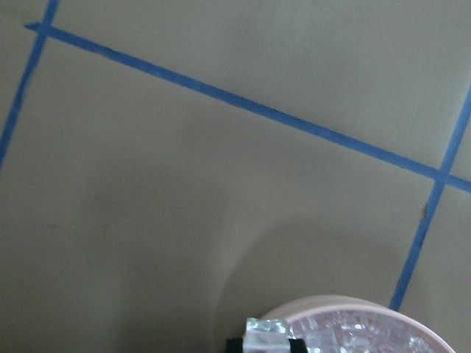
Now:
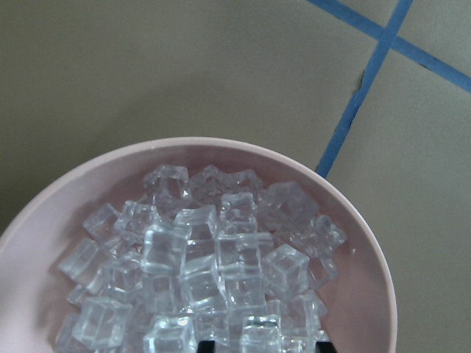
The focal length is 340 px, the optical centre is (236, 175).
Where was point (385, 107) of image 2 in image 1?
[448, 228]
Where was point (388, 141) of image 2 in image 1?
[453, 254]
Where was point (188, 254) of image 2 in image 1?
out of view
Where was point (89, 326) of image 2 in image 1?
out of view
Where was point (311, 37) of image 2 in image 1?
[383, 183]
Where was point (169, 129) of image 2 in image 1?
[284, 261]
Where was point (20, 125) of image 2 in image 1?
[180, 268]
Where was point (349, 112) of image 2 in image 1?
[419, 235]
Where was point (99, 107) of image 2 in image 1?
[234, 251]
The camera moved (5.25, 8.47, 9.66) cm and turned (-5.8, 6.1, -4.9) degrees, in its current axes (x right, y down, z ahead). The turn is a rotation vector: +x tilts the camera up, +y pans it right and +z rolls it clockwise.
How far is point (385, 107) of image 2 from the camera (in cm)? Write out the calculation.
In image 1: (448, 228)
Lens distortion: small
With the camera's turn undone = (448, 228) rotated by (5.8, -6.1, 4.9) degrees = (395, 206)
Parallax in y = 206 − 107 = 99 px
Pixels from centre = 206 − 175 = 31 px
Depth = (focal length × move down − pixels from centre × move ahead) ÷ parallax = (340 × 8.47 − 31 × 9.66) ÷ 99 = (2879.8 − 299.46) ÷ 99 = 2580.34 ÷ 99 = 26.1 cm
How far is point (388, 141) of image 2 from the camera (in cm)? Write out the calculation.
In image 1: (453, 254)
Lens distortion: small
With the camera's turn undone = (453, 254) rotated by (5.8, -6.1, 4.9) degrees = (396, 230)
Parallax in y = 230 − 141 = 89 px
Pixels from centre = 230 − 175 = 55 px
Depth = (focal length × move down − pixels from centre × move ahead) ÷ parallax = (340 × 8.47 − 55 × 9.66) ÷ 89 = (2879.8 − 531.3) ÷ 89 = 2348.5 ÷ 89 = 26.4 cm
